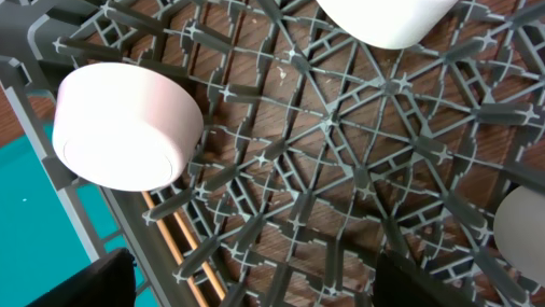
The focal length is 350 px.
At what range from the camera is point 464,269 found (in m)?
0.30

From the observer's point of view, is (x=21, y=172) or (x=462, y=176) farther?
(x=21, y=172)

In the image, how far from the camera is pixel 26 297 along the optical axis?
0.42 m

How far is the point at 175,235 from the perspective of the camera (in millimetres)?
356

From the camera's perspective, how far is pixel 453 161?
0.973 feet

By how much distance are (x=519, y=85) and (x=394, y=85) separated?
9.5 centimetres

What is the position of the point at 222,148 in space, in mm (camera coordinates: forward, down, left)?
(344, -6, 50)

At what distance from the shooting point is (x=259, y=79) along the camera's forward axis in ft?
1.06

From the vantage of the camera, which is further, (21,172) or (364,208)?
(21,172)

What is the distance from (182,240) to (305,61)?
0.21 metres

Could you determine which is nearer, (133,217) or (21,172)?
(133,217)

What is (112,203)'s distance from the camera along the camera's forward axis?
31.6cm

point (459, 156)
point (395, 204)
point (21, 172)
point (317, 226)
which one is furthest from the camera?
point (21, 172)

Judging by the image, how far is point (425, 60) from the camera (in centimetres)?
29.4

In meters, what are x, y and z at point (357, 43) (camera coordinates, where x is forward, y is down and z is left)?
(0.300, -0.094, -0.072)

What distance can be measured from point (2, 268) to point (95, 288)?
1.570ft

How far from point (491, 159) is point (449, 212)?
5.5 centimetres

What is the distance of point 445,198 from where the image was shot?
0.30m

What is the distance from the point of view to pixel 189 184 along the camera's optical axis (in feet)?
1.15

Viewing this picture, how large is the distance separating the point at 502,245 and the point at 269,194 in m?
0.19

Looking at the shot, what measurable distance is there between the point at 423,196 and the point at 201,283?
226 mm

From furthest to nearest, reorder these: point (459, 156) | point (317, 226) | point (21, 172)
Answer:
point (21, 172) → point (317, 226) → point (459, 156)

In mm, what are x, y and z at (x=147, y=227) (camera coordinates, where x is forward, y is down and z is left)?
(338, 73, 123)
